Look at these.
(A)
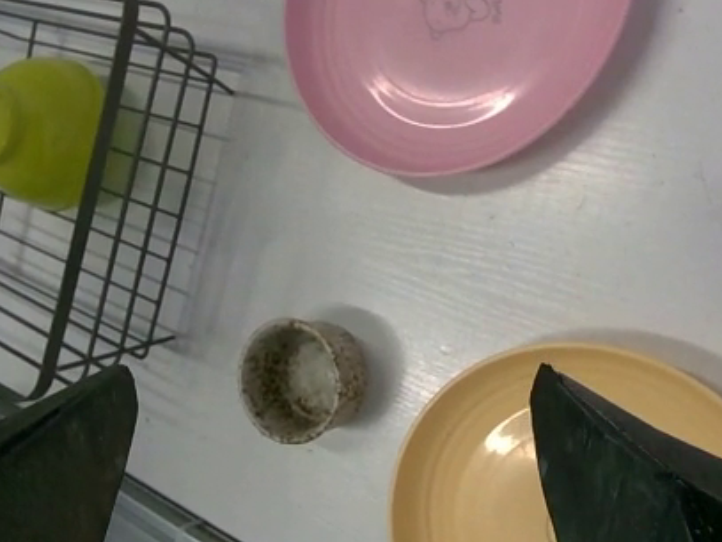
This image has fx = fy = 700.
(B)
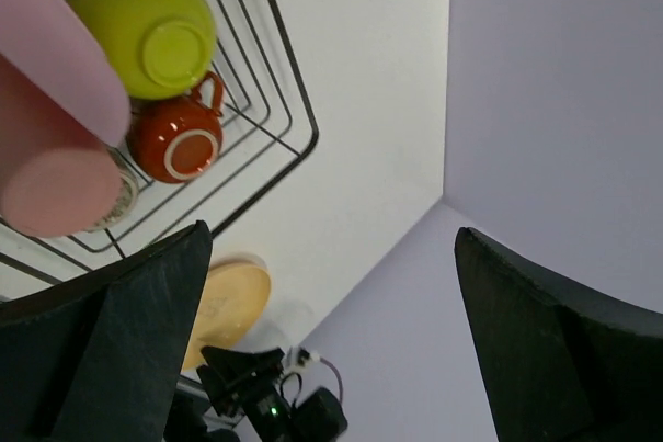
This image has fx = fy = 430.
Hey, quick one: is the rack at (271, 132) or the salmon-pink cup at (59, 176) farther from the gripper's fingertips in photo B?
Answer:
the rack
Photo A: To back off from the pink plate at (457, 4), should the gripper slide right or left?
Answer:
left
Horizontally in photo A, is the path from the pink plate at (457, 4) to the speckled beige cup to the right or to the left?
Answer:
left
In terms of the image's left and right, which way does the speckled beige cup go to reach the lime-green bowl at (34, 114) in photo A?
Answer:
left
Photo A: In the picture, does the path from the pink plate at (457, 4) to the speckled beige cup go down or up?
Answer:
down
